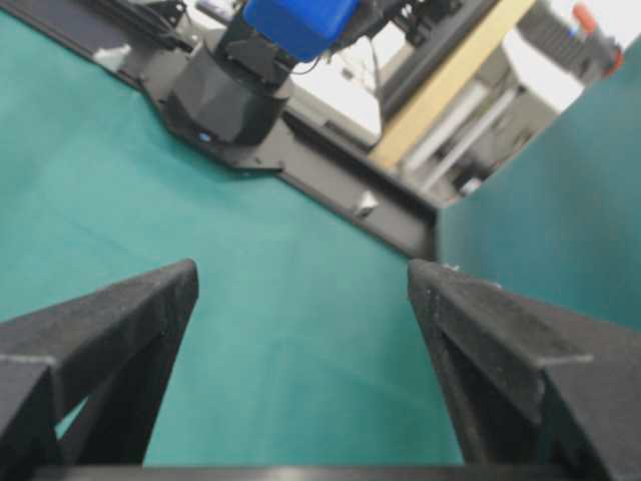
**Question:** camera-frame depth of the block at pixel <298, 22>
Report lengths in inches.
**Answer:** 12 inches

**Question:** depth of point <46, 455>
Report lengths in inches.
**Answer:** 3 inches

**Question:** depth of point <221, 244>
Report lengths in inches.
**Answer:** 25 inches

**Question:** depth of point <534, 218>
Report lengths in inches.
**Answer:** 29 inches

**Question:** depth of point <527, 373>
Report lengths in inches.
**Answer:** 4 inches

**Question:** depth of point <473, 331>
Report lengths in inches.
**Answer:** 5 inches

